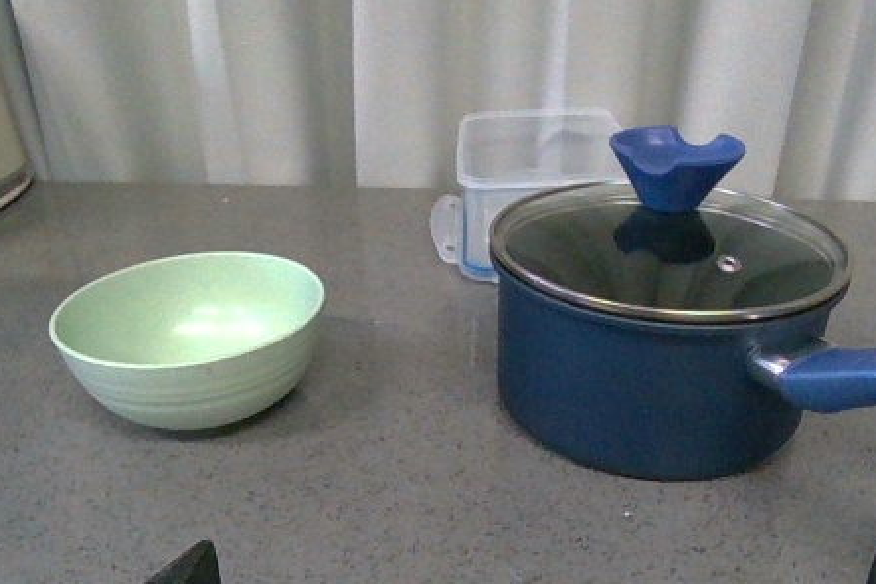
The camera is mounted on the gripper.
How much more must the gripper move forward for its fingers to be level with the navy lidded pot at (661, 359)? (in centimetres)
approximately 21.0 cm
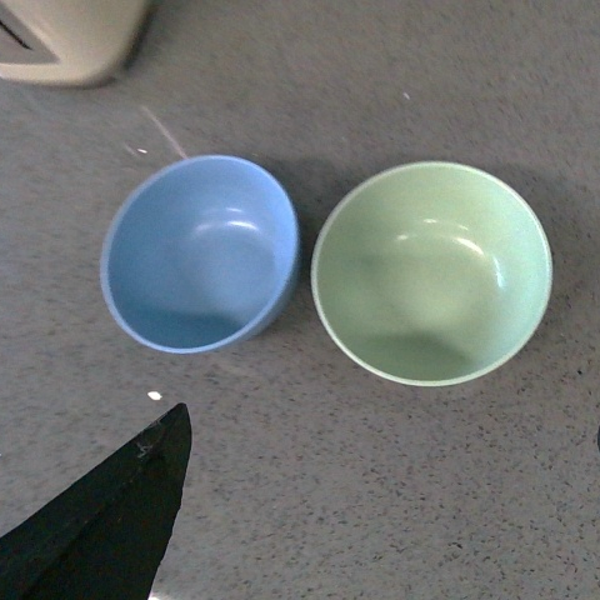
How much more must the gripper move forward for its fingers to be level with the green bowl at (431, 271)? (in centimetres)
approximately 22.0 cm
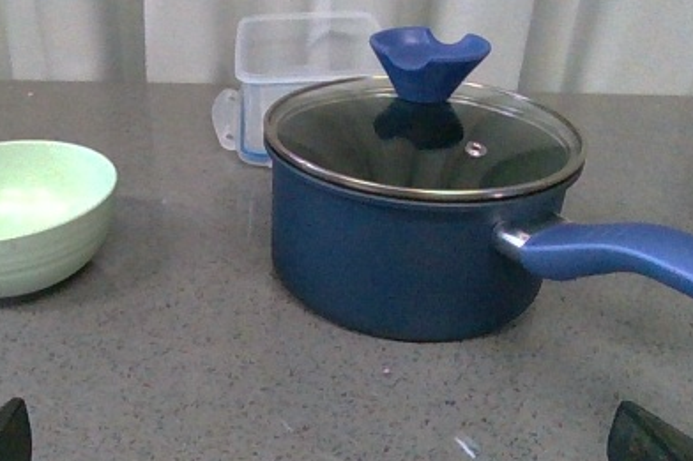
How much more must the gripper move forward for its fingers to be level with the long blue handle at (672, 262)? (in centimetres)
approximately 15.0 cm
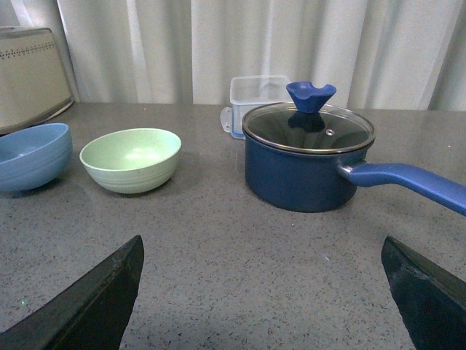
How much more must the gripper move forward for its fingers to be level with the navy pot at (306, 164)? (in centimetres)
approximately 21.0 cm
